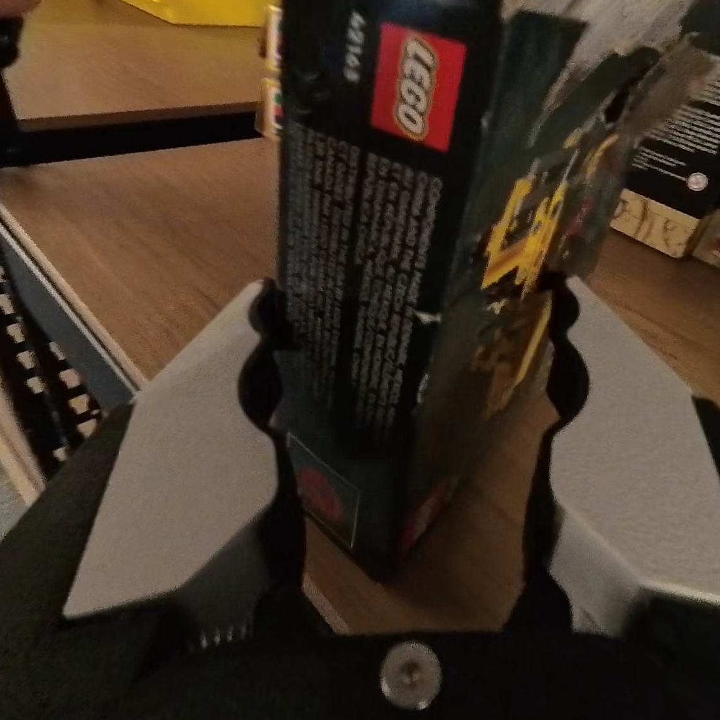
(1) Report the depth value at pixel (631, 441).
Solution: 7.7cm
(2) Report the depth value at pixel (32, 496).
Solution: 135.0cm
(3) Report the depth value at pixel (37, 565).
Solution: 7.2cm
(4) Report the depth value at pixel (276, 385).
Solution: 11.1cm
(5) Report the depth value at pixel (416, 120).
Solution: 7.5cm
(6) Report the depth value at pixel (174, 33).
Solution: 67.1cm
